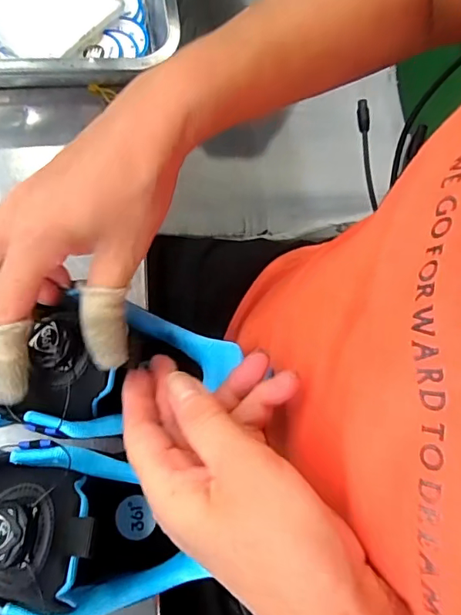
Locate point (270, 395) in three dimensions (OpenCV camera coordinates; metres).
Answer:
(0.017, 0.041, 0.233)

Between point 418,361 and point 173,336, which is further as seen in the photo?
point 173,336

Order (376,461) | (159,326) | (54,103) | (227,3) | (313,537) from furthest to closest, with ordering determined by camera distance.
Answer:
(227,3)
(54,103)
(159,326)
(376,461)
(313,537)

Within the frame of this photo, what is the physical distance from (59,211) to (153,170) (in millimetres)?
44

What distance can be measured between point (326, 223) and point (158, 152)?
917 millimetres

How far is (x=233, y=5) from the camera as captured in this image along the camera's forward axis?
873 millimetres

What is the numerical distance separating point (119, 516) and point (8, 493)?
0.094 meters

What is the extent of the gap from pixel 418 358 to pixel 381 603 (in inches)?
3.43

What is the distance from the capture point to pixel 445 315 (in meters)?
0.174

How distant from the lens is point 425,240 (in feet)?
0.632

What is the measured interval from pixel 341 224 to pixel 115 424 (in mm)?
913

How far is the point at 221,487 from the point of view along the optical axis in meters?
0.182

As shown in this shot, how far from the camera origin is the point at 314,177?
1.015 meters

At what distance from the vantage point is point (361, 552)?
0.657 ft

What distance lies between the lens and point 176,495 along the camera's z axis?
0.625ft

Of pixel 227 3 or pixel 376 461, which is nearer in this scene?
pixel 376 461

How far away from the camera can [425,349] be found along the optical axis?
0.586ft

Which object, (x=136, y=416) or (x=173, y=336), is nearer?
(x=136, y=416)

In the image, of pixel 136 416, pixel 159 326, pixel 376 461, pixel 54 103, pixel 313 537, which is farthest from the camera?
pixel 54 103

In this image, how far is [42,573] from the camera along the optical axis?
0.210m

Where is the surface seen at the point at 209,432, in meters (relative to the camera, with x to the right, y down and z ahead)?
(-0.010, 0.050, 0.197)

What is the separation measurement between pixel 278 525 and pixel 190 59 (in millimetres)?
199

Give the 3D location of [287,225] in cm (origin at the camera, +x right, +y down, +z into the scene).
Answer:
(11.8, -18.1, 107.6)
